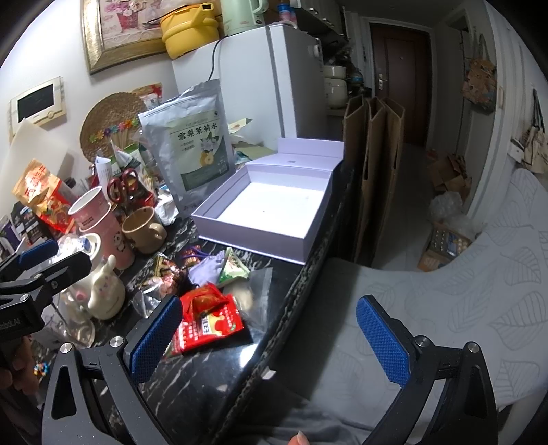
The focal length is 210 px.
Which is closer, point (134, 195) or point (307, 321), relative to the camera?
point (134, 195)

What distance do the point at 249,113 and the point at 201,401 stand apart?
2.550 ft

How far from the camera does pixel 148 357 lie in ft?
0.216

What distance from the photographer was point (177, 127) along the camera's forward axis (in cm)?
35.8

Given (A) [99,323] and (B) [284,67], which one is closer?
(A) [99,323]

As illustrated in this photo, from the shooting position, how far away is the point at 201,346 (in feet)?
0.827

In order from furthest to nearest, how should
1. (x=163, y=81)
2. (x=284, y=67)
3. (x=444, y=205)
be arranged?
(x=444, y=205), (x=163, y=81), (x=284, y=67)

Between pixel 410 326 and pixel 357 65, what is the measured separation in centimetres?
299.7

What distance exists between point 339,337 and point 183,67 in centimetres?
106.8

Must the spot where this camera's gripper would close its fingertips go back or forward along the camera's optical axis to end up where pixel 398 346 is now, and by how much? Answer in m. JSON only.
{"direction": "back", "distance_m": 0.067}

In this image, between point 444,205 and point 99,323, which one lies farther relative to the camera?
point 444,205

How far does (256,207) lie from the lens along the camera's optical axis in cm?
46.2

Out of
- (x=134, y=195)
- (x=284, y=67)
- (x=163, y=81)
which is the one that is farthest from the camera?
(x=163, y=81)

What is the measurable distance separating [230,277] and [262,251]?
88 mm

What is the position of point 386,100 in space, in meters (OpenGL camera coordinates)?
(0.769, 0.880, -1.031)

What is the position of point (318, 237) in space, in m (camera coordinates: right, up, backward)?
(0.089, -0.006, -0.384)

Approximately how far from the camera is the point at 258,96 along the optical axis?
0.592 meters

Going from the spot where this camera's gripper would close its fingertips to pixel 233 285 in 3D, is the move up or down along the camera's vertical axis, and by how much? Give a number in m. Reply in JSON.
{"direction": "down", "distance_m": 0.037}

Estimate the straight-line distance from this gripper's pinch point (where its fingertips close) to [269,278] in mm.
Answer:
175

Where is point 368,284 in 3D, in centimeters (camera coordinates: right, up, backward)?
(29.4, -15.3, -57.4)

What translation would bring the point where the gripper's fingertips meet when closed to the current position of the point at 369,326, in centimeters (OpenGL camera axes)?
(4.8, -0.9, 4.1)

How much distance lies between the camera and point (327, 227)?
15.76 inches

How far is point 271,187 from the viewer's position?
516 millimetres

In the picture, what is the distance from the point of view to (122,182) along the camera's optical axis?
33.2 cm

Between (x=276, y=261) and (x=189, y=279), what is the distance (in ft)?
0.487

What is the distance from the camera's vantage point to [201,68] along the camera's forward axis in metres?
0.574

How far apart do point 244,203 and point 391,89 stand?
10.751ft
